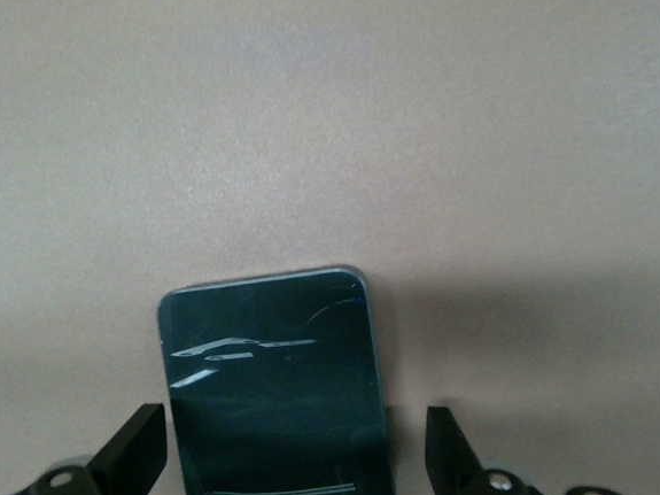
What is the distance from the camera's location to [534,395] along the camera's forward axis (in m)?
0.15

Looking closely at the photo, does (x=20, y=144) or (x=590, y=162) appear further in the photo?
(x=20, y=144)

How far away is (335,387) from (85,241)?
10.9 cm

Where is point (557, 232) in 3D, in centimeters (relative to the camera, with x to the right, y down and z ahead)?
(7.8, -0.5, 15.2)

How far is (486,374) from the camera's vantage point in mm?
154

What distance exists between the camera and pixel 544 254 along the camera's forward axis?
15.2cm

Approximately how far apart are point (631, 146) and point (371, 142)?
8.8 cm

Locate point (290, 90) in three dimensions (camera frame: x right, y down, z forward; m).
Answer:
(-0.014, -0.057, 0.160)

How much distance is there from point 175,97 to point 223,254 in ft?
0.20

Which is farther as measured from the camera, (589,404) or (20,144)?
(20,144)

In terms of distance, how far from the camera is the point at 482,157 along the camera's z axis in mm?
154

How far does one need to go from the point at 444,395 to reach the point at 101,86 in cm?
17.0

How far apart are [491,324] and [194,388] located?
10.5 centimetres

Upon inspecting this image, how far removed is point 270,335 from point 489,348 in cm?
7.6

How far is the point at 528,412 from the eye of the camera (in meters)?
0.15

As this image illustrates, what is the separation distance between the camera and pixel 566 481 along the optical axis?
0.15 meters

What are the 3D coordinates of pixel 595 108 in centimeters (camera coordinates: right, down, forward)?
(9.0, -4.7, 15.0)

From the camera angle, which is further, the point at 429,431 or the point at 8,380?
the point at 8,380

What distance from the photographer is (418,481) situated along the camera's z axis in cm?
15.6

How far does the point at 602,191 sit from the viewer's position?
0.15 m

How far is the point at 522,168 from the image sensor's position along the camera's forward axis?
0.501ft
